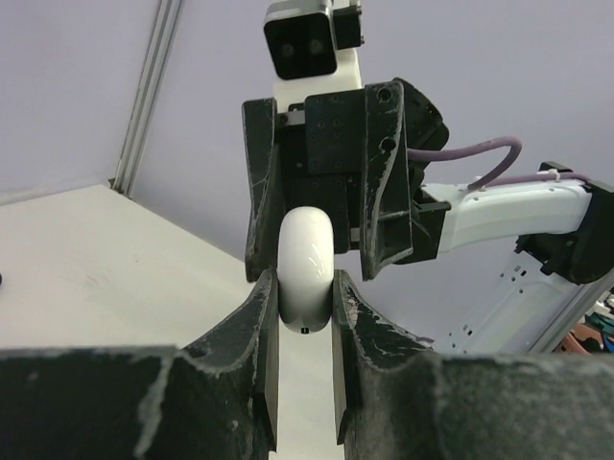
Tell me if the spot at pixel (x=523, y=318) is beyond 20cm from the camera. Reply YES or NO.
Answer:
YES
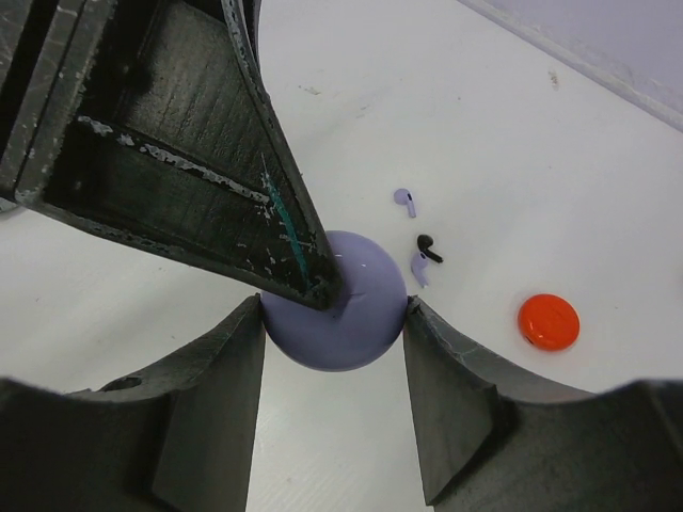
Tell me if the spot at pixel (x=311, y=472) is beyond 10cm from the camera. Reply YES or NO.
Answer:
YES
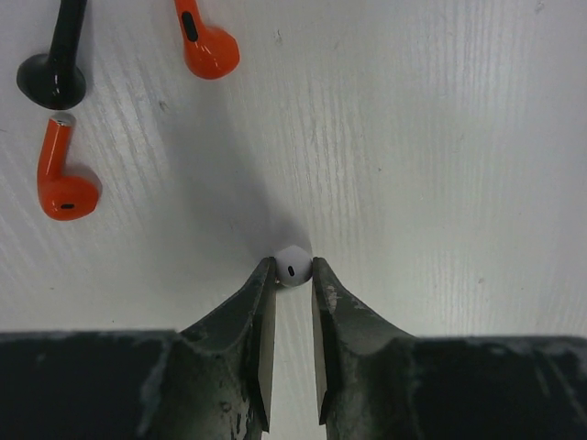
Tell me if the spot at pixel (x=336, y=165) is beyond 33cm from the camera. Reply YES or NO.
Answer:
NO
